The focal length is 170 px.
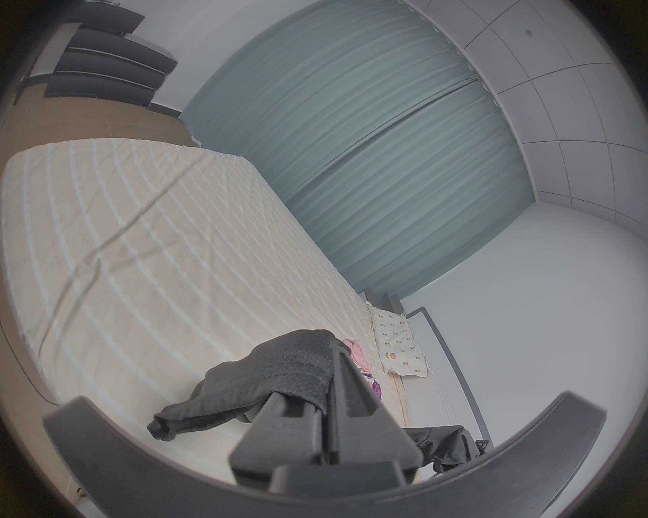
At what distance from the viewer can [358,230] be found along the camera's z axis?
1.656m

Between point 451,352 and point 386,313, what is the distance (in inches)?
25.91

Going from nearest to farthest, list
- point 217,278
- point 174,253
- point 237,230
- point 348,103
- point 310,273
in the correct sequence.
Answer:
point 174,253 → point 217,278 → point 237,230 → point 310,273 → point 348,103

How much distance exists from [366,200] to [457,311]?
1.300 metres

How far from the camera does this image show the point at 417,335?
4.445 ft

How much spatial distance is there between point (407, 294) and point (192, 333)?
2051 millimetres

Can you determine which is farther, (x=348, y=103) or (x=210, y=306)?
(x=348, y=103)

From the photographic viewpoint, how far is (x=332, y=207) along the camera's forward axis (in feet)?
5.232

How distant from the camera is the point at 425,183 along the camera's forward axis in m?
1.423

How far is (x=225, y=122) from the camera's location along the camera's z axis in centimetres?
134.9

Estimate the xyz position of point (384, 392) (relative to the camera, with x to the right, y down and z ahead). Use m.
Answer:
(0.358, 0.778, 0.834)

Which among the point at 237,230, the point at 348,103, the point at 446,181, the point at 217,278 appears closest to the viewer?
the point at 217,278

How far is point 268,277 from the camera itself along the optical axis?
25.93 inches

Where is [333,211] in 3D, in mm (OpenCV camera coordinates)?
(98, -443, 1609)

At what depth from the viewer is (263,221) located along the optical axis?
870 mm

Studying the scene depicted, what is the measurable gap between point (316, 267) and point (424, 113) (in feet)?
5.582

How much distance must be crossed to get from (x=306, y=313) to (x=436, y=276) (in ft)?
5.631

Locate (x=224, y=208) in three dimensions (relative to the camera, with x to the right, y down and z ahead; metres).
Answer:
(-0.403, -0.205, 0.648)

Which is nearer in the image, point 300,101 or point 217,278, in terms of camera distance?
point 217,278

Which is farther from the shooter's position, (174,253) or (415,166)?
(415,166)

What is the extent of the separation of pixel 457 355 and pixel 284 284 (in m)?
1.321

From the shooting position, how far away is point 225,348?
1.148 feet

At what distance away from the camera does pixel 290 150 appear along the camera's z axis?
143.5 cm
